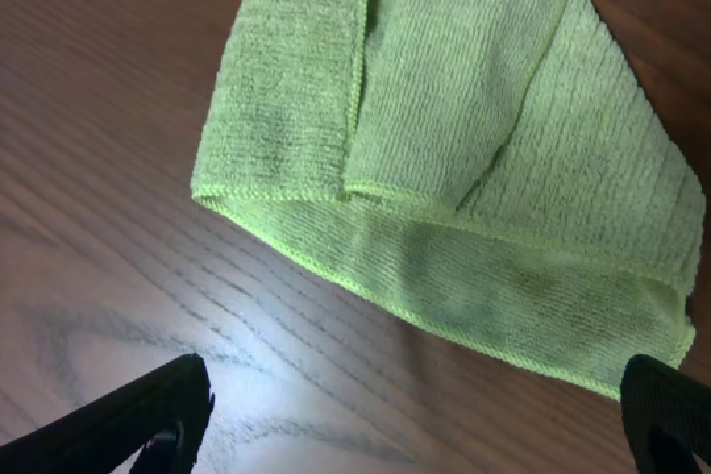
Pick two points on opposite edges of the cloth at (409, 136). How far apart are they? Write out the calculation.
Actual span ≈ 19.1 cm
Edge pixels: (219, 74), (700, 231)
Apparent span = sqrt((700 - 219)^2 + (231 - 74)^2) = 506 px
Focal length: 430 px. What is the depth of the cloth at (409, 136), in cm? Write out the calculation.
Distance from the camera = focal length * actual span / apparent span = 430 * 19.1 / 506 = 16.2 cm
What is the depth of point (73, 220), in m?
0.201
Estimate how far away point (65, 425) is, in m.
0.066
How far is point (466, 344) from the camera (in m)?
0.178
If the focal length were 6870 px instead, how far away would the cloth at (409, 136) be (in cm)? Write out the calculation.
Distance from the camera = focal length * actual span / apparent span = 6870 * 19.1 / 506 = 259.3 cm
